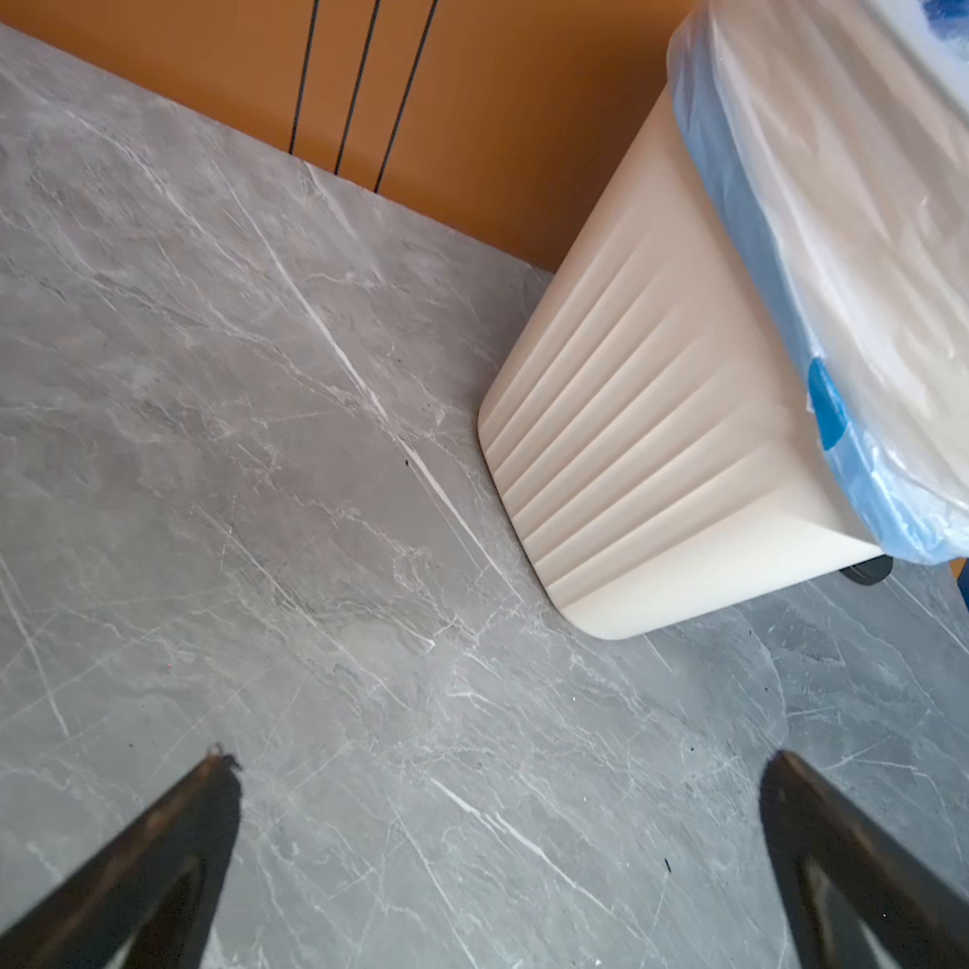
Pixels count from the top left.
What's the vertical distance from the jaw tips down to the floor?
approx. 20.9 cm
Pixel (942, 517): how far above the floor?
approx. 23.0 cm
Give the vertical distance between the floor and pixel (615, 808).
approx. 0.0 cm
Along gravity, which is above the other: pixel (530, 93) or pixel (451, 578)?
pixel (530, 93)
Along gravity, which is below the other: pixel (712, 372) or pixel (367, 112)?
pixel (367, 112)
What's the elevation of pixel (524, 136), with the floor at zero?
approx. 9.0 cm
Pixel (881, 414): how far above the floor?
approx. 23.8 cm
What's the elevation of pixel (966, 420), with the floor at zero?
approx. 25.4 cm
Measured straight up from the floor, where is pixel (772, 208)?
approx. 24.7 cm
